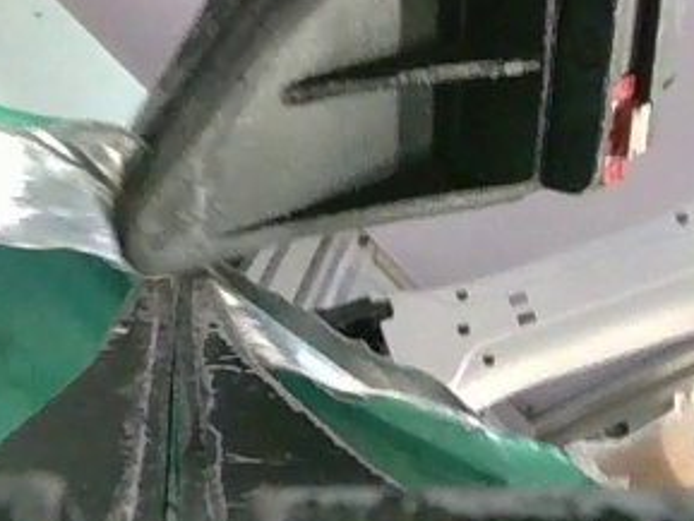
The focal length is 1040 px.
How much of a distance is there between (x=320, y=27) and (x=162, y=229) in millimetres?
42

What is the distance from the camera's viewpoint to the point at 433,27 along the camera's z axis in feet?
0.60

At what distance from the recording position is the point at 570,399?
0.89 meters

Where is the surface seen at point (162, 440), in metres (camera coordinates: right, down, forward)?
(-0.016, 0.016, 0.091)

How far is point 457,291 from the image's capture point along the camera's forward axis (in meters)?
0.53

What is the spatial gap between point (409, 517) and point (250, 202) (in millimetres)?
131

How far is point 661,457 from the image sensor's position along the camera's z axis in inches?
33.25

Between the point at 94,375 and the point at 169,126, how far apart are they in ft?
0.19

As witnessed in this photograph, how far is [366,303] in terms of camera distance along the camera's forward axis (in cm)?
53.6

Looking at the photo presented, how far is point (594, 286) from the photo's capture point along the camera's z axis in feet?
1.67

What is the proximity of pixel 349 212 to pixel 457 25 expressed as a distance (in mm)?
40

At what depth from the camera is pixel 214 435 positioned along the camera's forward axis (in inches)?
3.57

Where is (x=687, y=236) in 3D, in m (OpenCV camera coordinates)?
(0.154, -0.012, 0.505)

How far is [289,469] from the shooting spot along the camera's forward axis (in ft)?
0.28

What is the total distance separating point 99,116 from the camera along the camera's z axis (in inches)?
27.49

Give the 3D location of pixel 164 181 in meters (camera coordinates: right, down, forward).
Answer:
(-0.027, -0.012, 0.151)
